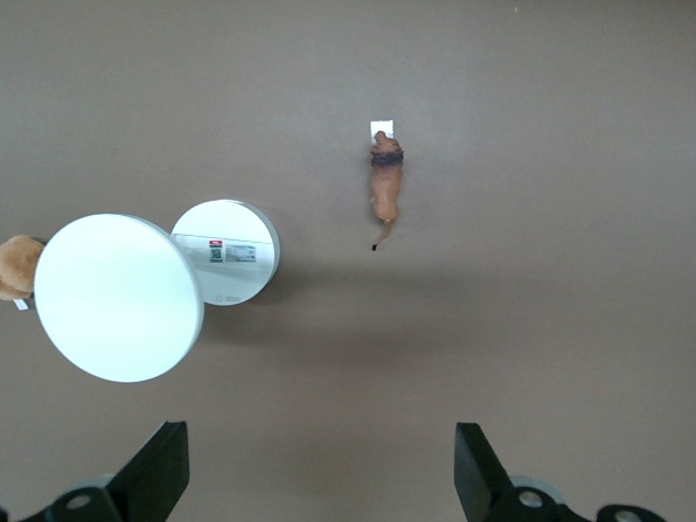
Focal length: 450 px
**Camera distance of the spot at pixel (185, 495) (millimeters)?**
around 590 mm

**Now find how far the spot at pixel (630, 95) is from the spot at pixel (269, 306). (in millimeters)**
around 477 mm

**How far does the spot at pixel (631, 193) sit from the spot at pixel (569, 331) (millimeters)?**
around 176 mm

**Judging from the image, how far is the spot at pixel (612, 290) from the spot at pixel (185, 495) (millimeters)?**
around 599 mm

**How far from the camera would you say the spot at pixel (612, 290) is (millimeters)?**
around 536 mm

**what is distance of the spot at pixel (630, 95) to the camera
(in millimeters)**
around 499 mm

